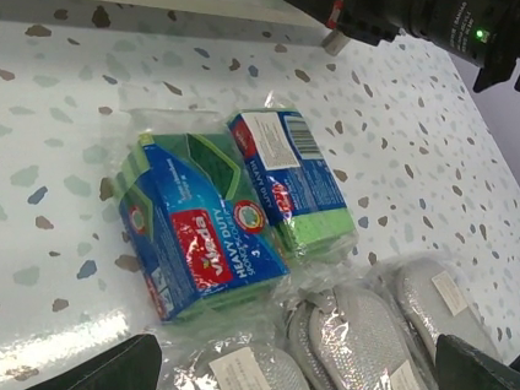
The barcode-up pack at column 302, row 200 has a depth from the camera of 364 millimetres.
